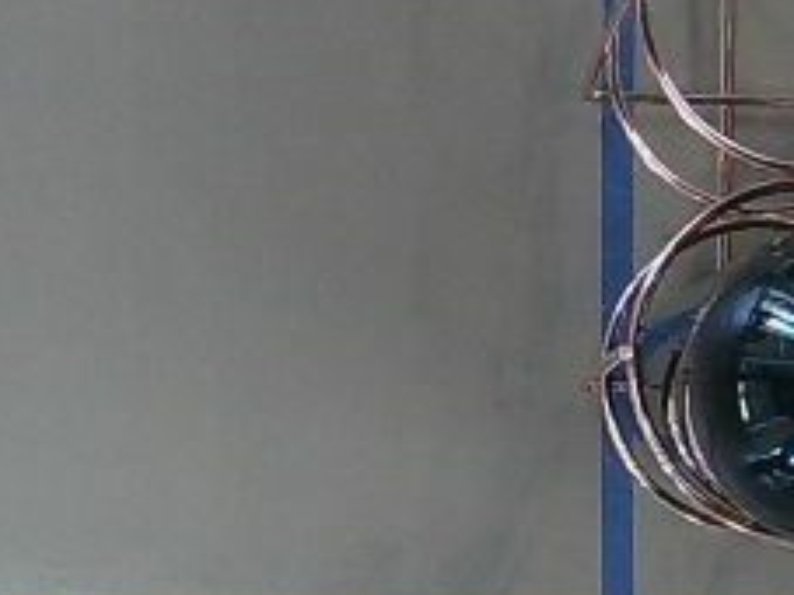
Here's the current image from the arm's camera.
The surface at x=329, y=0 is 0.0 cm above the work surface.
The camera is 49.5 cm above the work surface.
